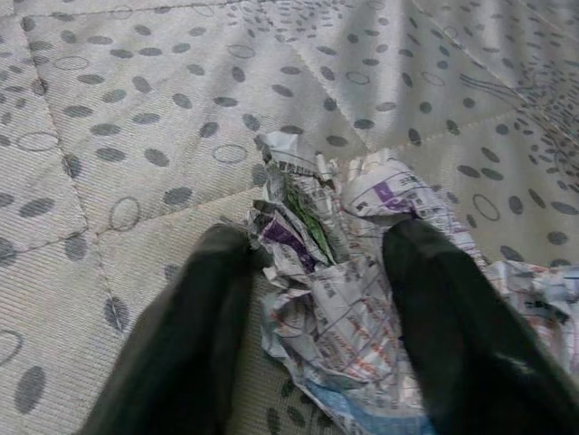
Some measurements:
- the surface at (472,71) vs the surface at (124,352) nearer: surface at (124,352)
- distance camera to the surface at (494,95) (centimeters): 16.1
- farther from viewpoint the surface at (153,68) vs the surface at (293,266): surface at (153,68)
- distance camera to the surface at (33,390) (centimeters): 7.2
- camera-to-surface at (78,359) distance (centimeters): 7.6
